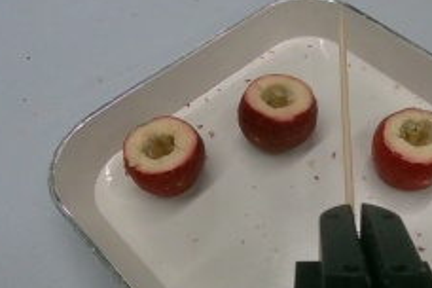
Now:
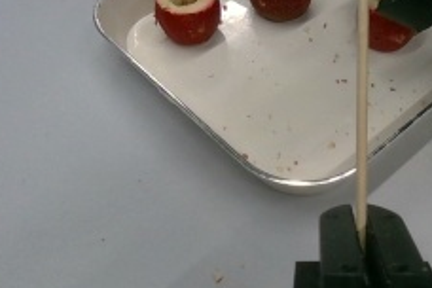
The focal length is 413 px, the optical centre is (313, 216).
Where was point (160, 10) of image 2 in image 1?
[129, 167]
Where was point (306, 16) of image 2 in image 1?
[310, 142]
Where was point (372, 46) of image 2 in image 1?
[392, 183]
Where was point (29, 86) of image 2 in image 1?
out of view
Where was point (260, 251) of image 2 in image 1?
out of view
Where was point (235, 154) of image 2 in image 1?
out of view
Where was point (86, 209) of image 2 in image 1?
out of view
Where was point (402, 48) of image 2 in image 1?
[430, 182]
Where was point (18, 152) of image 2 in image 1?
out of view
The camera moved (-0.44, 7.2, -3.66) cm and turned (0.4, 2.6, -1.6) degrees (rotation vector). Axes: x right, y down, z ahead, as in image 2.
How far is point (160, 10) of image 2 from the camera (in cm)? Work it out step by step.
Same point in image 1: (129, 167)
Lens distortion: small
Without the rotation = (129, 167) rotated by (-0.4, -2.6, 1.6) degrees = (108, 163)
Disparity in y = 163 - 10 = 153 px
Pixels from centre = 163 - 216 = -53 px
Depth = (focal length * move down - pixels from centre * move ahead) / disparity = (413 * 7.2 - (-53) * (-3.66)) / 153 = (2973.6 - 193.98) / 153 = 2779.62 / 153 = 18.2 cm
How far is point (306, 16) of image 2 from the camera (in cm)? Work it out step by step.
Same point in image 1: (310, 142)
Lens distortion: small
Without the rotation = (310, 142) rotated by (-0.4, -2.6, 1.6) degrees = (293, 145)
Disparity in y = 145 - 16 = 129 px
Pixels from centre = 145 - 216 = -71 px
Depth = (focal length * move down - pixels from centre * move ahead) / disparity = (413 * 7.2 - (-71) * (-3.66)) / 129 = (2973.6 - 259.86) / 129 = 2713.74 / 129 = 21.0 cm
